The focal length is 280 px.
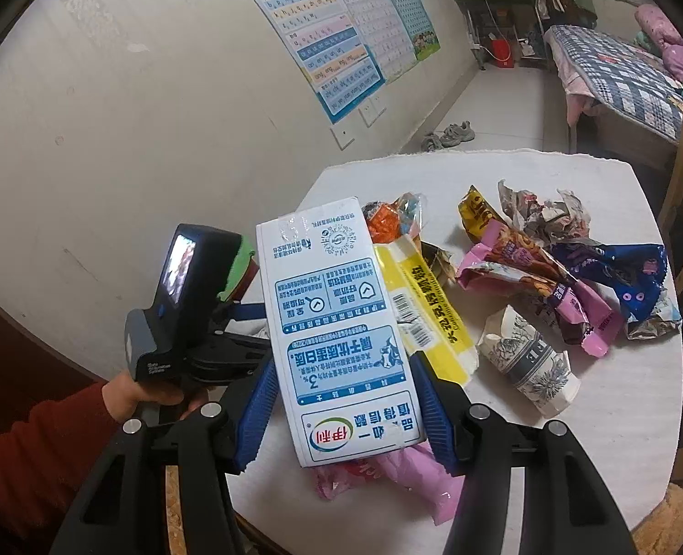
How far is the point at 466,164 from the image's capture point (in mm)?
349

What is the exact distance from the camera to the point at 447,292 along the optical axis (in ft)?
0.844

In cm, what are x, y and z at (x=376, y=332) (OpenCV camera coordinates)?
(1.3, 2.0, 10.2)

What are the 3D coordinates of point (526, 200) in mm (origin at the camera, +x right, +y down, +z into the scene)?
(180, -77, 223)

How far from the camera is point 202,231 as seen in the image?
158 mm

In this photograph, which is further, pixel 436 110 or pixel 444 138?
pixel 436 110

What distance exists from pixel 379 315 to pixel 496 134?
1.423 m

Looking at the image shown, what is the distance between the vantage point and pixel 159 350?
0.482ft

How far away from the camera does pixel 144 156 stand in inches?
18.33

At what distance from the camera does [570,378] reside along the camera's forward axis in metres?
0.135

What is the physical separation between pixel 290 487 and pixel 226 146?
70.8 centimetres

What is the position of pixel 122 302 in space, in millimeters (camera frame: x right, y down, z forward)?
(-511, 53, 506)

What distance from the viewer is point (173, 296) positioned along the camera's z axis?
0.165m

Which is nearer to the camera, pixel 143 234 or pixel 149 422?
pixel 149 422

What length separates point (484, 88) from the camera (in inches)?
56.94

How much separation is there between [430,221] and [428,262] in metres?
0.078

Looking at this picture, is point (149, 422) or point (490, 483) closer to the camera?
point (490, 483)

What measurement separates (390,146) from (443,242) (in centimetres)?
95.6

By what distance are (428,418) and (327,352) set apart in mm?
44

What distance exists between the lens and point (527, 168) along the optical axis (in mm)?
296

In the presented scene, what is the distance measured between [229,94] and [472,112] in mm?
1355

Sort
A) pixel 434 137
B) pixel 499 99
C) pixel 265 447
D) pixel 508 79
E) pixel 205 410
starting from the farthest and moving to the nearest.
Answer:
pixel 508 79 > pixel 499 99 > pixel 434 137 > pixel 265 447 > pixel 205 410

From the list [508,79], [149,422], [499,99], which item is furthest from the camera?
[508,79]
